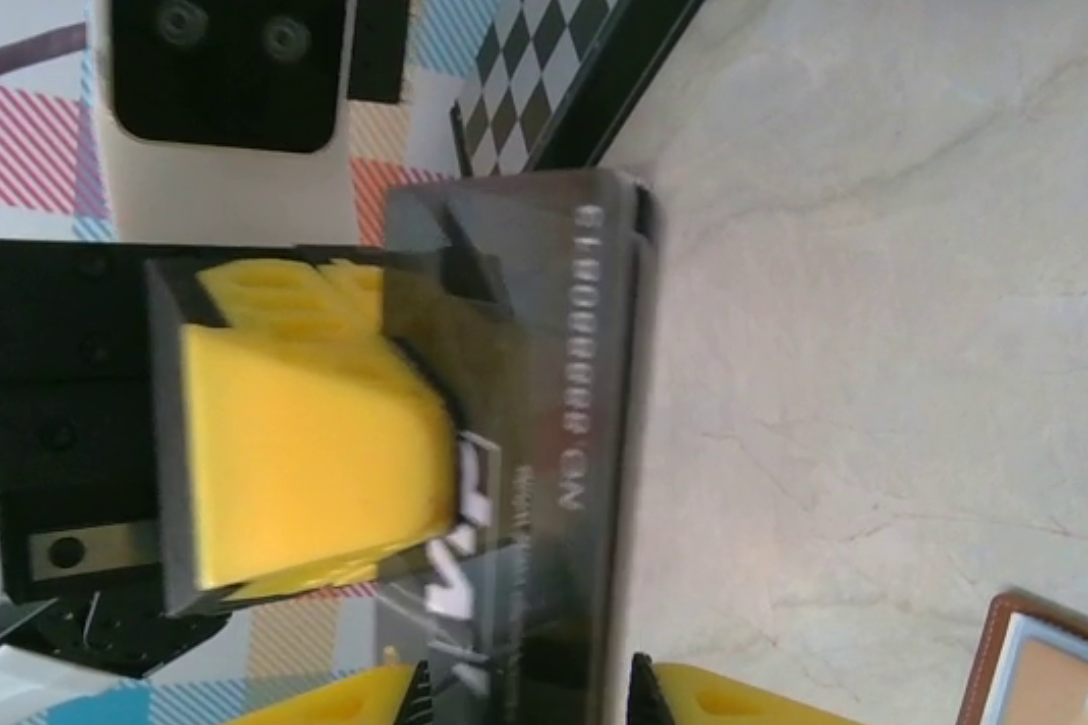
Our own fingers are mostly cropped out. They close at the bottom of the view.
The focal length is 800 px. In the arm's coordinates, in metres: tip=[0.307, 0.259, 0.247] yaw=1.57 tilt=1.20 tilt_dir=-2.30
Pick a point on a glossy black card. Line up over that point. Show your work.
Glossy black card: pixel (547, 383)
Spot straight below the gripper: (537, 705)
Gap right in the image ≈ 0.014 m
Gap up in the image ≈ 0.035 m
Image right, in the arm's axes = (cos(yaw), sin(yaw)) = (cos(1.57), sin(1.57)) = (0.001, 1.000)
Image up, in the arm's axes = (-sin(yaw), cos(yaw)) = (-1.000, 0.001)
Move = gap right · image right + gap up · image up = 0.014 · (0.001, 1.000) + 0.035 · (-1.000, 0.001) = (-0.035, 0.014) m
New position = tip + move = (0.307, 0.259) + (-0.035, 0.014) = (0.272, 0.273) m
Length of the move = √((-0.035)² + 0.014²) = 0.038 m
Lined up before moving (within 0.02 m)? 0.038 ≥ 0.02, so no
